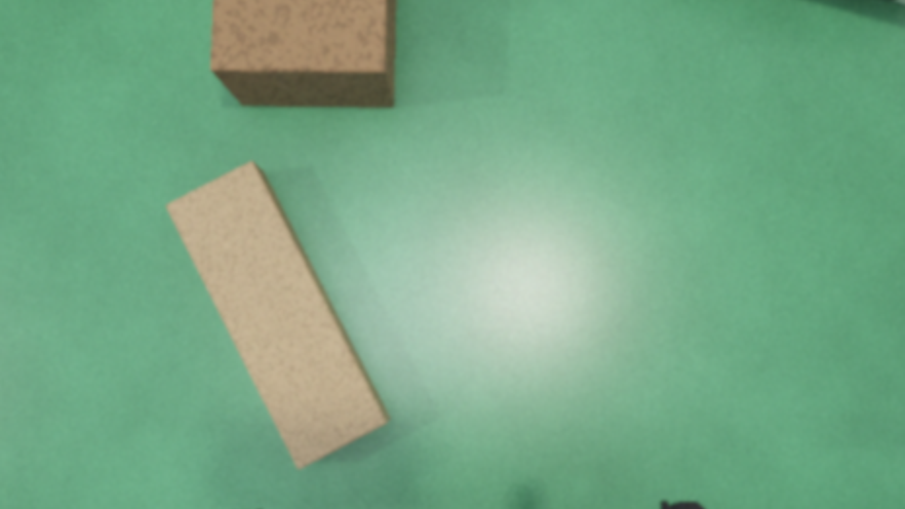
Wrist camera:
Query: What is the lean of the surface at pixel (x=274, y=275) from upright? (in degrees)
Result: 90
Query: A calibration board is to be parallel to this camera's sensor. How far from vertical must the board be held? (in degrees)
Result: 83
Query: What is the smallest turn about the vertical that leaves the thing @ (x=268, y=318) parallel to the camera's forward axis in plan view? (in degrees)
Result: 24
